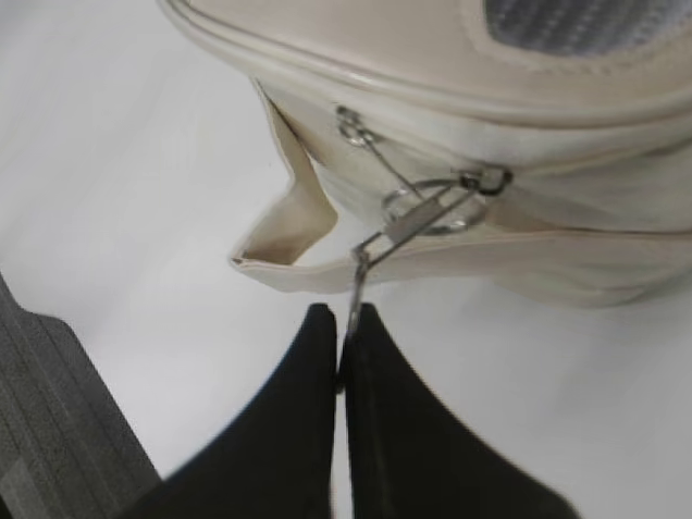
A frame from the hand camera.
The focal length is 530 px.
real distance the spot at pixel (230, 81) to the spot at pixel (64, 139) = 0.128 m
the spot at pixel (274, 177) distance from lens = 0.263 m
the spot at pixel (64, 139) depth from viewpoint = 0.343 m
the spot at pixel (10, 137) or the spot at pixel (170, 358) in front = the spot at pixel (170, 358)
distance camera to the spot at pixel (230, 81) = 0.294 m
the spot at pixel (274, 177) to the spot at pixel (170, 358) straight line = 0.101 m
